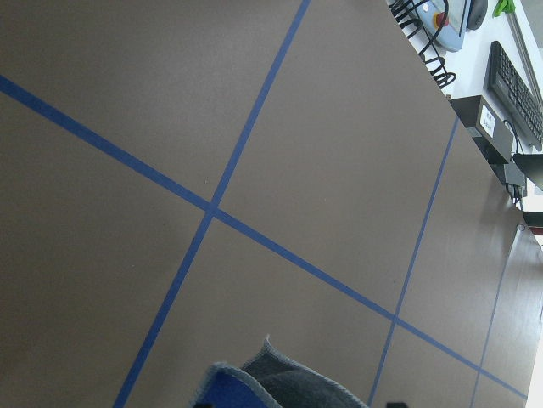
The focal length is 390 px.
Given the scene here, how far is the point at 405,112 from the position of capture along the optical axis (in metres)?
0.628

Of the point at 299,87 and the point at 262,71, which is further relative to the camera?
the point at 299,87

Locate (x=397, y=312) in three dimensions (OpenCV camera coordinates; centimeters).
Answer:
(20.3, 17.1, 63.8)

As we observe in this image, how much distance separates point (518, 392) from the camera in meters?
1.065

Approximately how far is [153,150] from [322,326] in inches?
12.51

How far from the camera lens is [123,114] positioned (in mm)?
339

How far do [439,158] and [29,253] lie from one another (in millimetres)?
647

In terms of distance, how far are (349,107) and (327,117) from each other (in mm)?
50

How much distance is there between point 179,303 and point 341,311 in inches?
9.94

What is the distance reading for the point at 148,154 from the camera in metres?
0.355

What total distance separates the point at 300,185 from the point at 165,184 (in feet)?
0.579

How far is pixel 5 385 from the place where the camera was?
29.1 centimetres

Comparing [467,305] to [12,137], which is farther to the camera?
[467,305]

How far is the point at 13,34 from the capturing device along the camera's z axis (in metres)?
0.285

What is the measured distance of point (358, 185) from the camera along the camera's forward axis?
0.557m

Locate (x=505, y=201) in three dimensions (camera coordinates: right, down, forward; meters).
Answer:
(0.550, -0.010, 0.929)

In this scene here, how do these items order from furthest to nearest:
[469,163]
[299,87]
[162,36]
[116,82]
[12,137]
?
[469,163], [299,87], [162,36], [116,82], [12,137]

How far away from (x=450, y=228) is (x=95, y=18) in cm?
67.1

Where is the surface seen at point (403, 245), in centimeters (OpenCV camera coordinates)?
(21.3, 6.3, 64.1)

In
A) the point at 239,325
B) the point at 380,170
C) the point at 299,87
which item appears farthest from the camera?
the point at 380,170

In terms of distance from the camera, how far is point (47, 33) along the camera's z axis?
298 millimetres

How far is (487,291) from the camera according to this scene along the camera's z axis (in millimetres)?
881

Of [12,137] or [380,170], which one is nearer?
[12,137]
